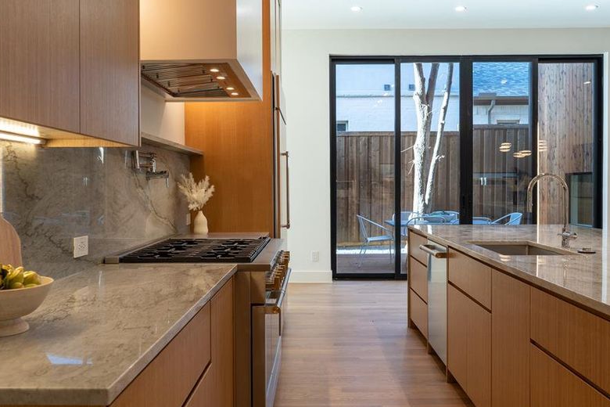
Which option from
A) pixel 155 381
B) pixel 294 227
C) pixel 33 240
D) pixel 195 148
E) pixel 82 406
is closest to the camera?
pixel 82 406

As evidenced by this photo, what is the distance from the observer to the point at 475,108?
5.54 metres

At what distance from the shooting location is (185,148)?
2812 millimetres

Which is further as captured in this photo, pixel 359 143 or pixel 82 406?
pixel 359 143

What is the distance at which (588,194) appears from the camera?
5.63m

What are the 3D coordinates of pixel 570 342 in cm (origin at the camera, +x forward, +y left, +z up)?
(137, -82, -43)

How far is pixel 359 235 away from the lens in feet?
18.5

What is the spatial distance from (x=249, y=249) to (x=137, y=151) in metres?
0.78

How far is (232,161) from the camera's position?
10.7 ft

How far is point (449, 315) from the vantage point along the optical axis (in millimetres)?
2630

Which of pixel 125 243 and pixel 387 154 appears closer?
pixel 125 243

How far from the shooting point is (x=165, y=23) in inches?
73.4

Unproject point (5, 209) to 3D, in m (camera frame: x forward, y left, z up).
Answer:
(1.33, 0.89, -0.02)

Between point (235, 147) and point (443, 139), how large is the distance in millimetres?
3263

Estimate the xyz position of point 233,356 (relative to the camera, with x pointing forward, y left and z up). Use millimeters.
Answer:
(1889, 301, -644)

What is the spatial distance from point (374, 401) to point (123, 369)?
77.4 inches

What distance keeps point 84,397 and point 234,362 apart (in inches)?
48.1

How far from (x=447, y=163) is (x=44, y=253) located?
4.92 metres

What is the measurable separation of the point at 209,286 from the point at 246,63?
1.14 meters

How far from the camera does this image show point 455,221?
5.63 m

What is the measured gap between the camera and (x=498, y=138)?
18.2 ft

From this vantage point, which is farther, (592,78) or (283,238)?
(592,78)

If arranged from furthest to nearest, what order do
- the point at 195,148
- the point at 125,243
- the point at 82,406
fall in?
the point at 195,148 > the point at 125,243 > the point at 82,406
